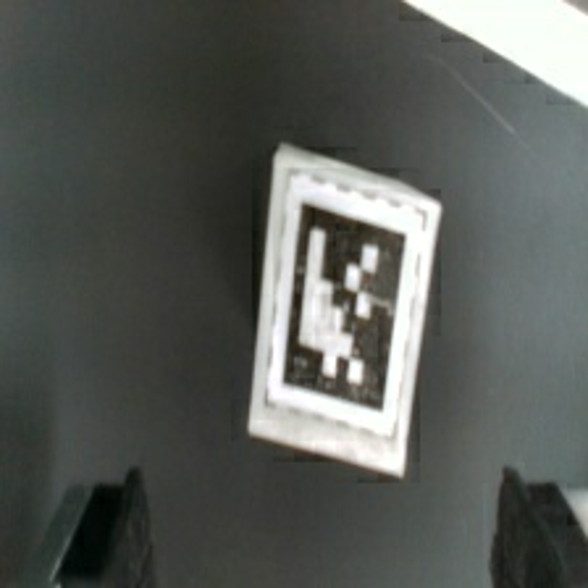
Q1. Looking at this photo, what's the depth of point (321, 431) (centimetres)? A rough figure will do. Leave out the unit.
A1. 8

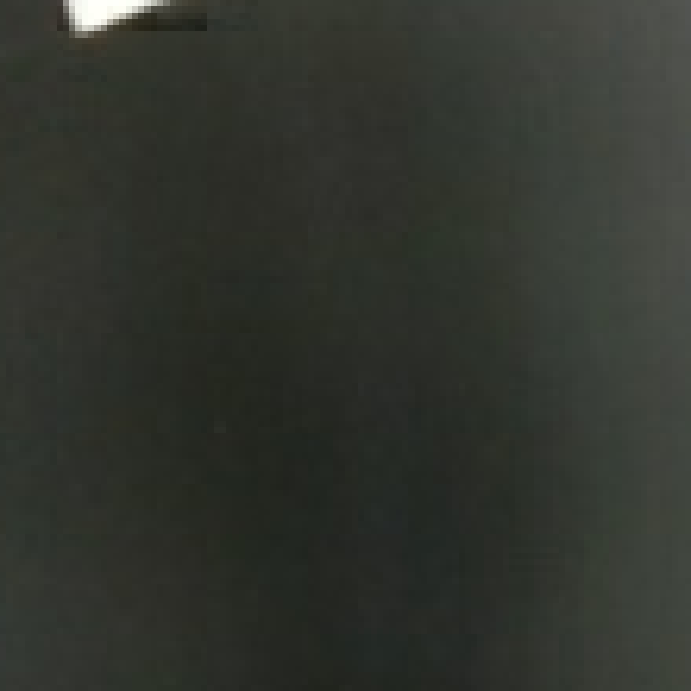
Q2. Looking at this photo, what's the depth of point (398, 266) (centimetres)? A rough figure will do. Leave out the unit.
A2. 11

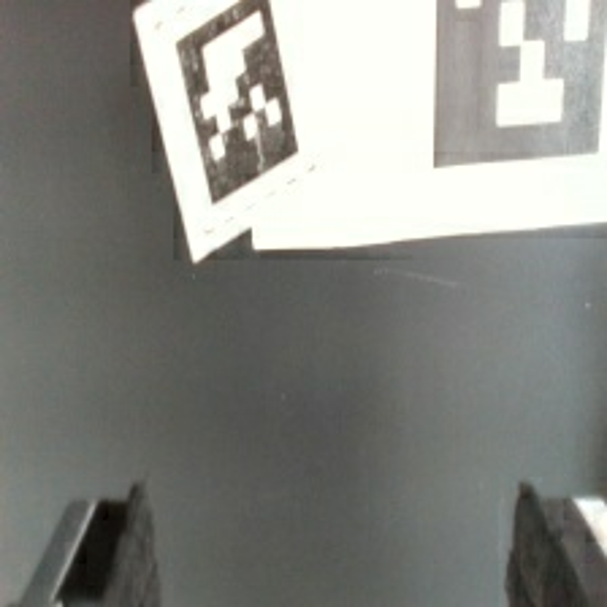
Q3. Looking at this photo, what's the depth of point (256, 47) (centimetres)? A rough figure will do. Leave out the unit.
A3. 9

